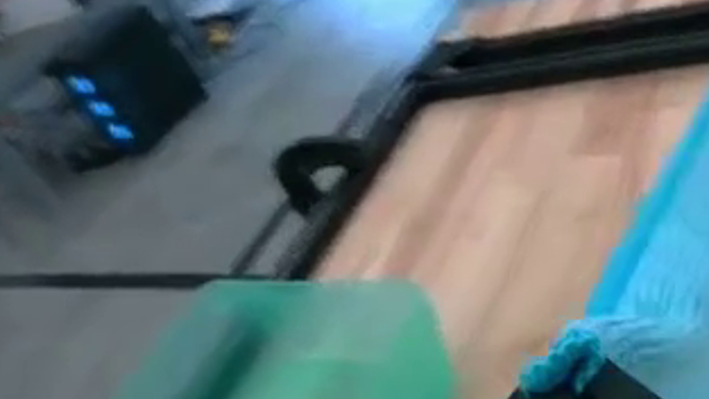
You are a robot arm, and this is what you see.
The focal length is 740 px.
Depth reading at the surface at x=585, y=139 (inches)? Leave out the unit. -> 22.3
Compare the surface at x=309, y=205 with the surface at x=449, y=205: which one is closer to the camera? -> surface at x=449, y=205
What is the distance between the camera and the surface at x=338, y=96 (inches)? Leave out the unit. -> 132.5
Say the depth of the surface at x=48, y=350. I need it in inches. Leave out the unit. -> 108.9
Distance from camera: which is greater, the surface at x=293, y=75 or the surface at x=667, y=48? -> surface at x=293, y=75
